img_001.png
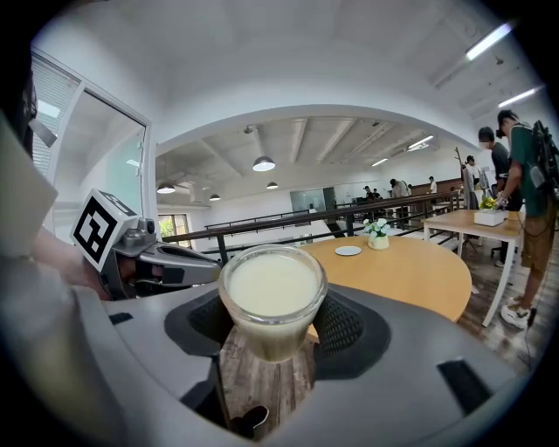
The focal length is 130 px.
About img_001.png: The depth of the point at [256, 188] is 6.46 metres.
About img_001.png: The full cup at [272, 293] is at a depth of 0.06 metres.
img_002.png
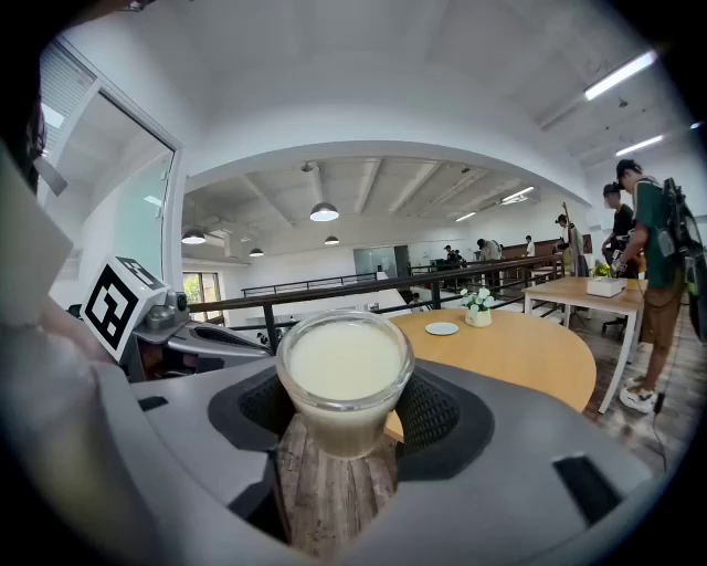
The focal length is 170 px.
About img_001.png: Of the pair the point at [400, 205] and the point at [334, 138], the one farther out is the point at [334, 138].
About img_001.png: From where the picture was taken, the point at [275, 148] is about 4.95 metres away.
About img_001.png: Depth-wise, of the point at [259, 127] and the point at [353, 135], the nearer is the point at [259, 127].
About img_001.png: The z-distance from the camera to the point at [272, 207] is 6.57 metres.
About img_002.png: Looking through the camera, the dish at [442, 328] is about 0.73 metres away.
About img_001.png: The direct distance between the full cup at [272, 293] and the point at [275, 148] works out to 5.69 metres.
